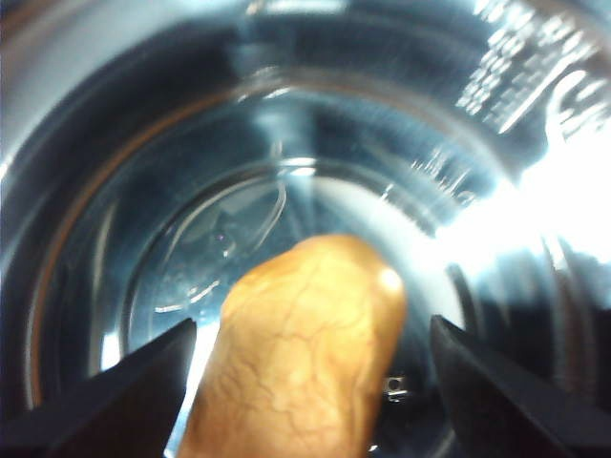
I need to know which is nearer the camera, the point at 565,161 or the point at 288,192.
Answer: The point at 565,161.
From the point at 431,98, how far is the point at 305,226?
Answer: Roughly 6.9 centimeters.
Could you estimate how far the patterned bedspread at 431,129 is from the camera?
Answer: I don't see the patterned bedspread anywhere in the frame.
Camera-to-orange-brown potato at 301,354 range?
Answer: Roughly 9.7 centimeters.
